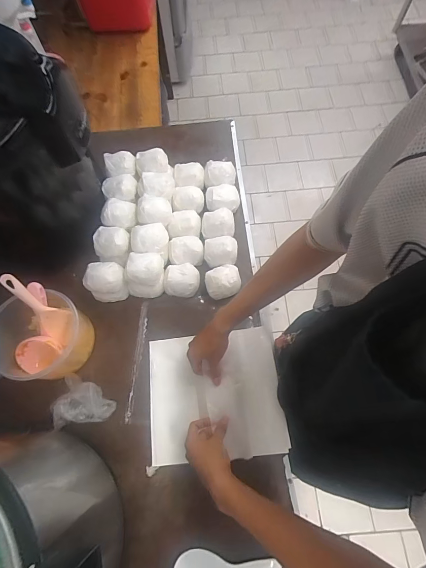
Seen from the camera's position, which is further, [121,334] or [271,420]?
[121,334]

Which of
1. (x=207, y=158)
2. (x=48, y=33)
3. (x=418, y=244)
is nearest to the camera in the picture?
(x=418, y=244)

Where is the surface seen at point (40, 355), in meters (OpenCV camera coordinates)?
(-0.383, 0.159, 0.684)

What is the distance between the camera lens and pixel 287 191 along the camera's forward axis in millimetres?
1840

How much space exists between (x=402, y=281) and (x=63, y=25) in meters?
1.509

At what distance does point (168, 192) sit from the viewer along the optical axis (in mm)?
767

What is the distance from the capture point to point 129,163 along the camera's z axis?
2.595 ft

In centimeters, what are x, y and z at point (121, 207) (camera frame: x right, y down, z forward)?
(-21.9, -18.3, 73.8)

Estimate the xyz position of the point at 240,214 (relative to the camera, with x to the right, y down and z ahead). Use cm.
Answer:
(7.3, -18.7, 82.3)

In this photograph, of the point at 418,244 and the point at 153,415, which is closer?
the point at 418,244

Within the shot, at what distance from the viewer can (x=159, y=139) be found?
0.892 m

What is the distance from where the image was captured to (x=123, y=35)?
118.8cm

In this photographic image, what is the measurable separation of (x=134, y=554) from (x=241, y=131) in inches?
82.47

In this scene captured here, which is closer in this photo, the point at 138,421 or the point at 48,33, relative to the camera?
the point at 138,421

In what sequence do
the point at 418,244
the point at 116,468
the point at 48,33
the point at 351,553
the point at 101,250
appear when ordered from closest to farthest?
the point at 418,244
the point at 351,553
the point at 116,468
the point at 101,250
the point at 48,33

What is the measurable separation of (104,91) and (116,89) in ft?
0.145

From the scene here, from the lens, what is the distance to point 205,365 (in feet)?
2.072

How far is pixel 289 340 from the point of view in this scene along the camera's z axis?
24.18 inches

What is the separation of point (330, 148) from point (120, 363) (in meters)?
1.807

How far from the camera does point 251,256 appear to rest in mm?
793

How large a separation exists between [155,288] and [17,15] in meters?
0.941

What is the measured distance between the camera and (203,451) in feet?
1.751

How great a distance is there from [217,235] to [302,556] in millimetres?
603
